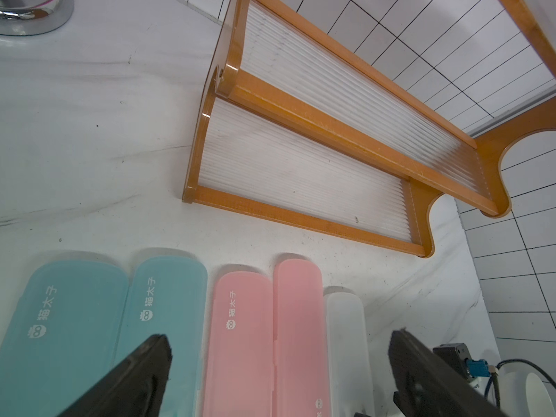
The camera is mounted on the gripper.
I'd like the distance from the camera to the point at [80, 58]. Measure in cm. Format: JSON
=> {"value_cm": 28.0}
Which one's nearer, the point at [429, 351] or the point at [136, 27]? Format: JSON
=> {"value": "point at [429, 351]"}
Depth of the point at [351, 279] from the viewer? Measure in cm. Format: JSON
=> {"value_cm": 40.0}
